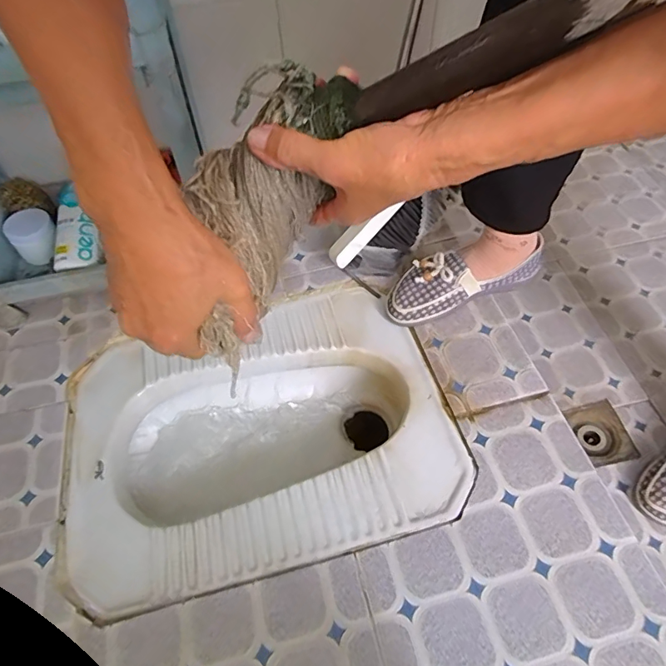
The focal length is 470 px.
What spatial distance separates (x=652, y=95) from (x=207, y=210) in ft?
0.87

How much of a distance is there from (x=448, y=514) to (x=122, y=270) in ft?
1.45

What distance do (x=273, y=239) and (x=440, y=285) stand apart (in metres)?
0.38

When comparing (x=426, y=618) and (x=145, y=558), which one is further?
(x=145, y=558)

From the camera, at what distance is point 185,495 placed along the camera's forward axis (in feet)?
2.17

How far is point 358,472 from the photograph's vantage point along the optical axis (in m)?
0.58

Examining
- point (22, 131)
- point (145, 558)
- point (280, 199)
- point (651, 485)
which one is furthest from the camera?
point (22, 131)

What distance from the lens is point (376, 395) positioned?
780 mm

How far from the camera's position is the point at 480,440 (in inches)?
23.05

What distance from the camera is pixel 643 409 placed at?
71.5 cm

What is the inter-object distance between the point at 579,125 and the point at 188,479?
633 mm

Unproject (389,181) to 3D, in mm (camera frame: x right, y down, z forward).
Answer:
(34, -91, 282)

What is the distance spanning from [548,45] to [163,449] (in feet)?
2.22

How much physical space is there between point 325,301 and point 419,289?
14.9 centimetres

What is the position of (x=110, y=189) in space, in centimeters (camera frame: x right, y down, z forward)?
(-12.2, -7.8, 25.6)

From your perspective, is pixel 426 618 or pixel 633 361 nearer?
pixel 426 618

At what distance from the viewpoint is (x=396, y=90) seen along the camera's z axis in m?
0.29

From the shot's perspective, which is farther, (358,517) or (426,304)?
(426,304)

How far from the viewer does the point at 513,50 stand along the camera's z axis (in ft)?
0.86

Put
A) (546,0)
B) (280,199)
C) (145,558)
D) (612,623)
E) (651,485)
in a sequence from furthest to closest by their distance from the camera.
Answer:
1. (651,485)
2. (145,558)
3. (612,623)
4. (280,199)
5. (546,0)

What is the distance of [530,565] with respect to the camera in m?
0.50

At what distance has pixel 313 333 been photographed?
702 mm

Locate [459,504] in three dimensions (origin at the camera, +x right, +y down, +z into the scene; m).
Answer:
(0.147, 0.199, 0.546)
